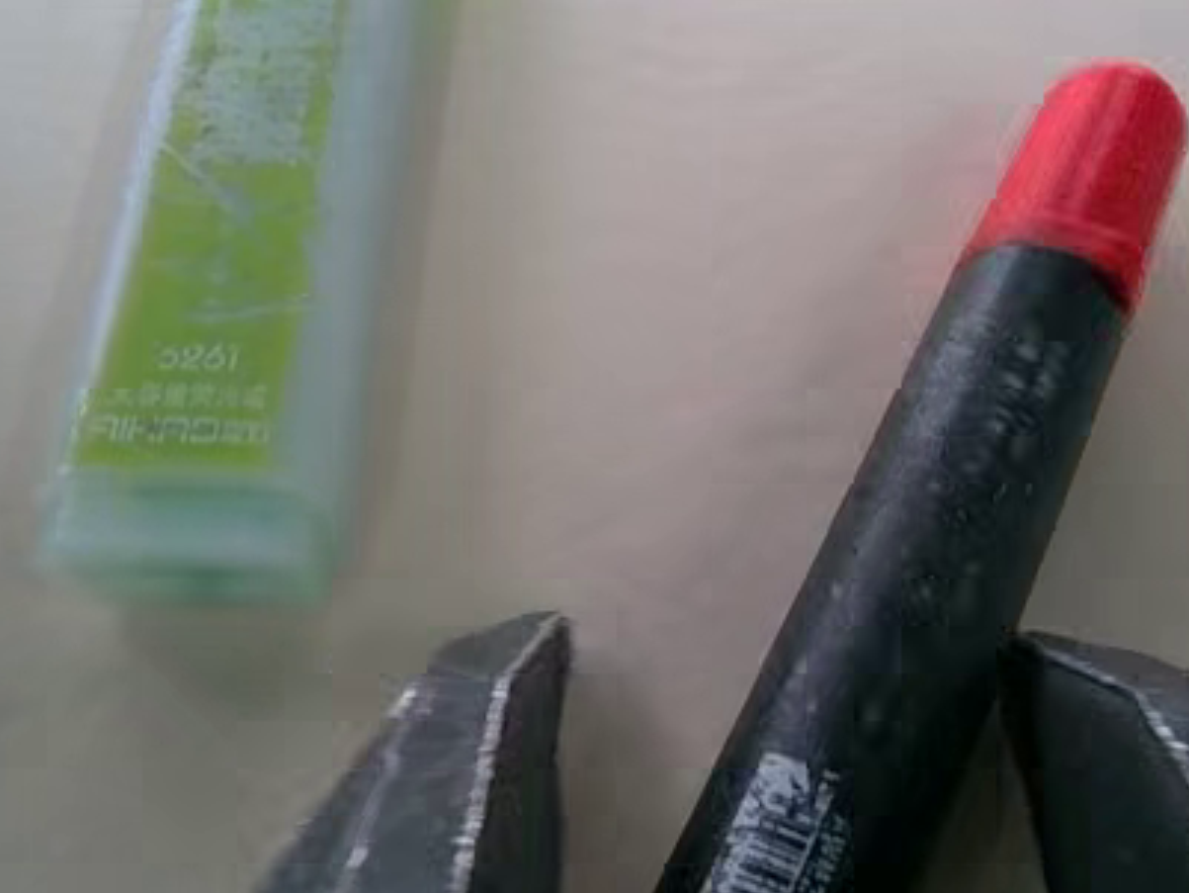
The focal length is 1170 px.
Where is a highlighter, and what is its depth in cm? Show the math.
Pixel: (253, 265)
Edge pixels: (133, 180), (388, 220)
Size in the image = √((388 - 133)² + (220 - 180)²) = 258 px
True size ≈ 2.4 cm
Depth = focal length · true size / size in the image = 1170 · 2.4 / 258 = 10.9 cm
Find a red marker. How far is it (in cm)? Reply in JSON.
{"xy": [950, 532], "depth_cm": 9.3}
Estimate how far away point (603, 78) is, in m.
0.134
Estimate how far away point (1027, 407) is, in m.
0.097
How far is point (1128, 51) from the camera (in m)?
0.139
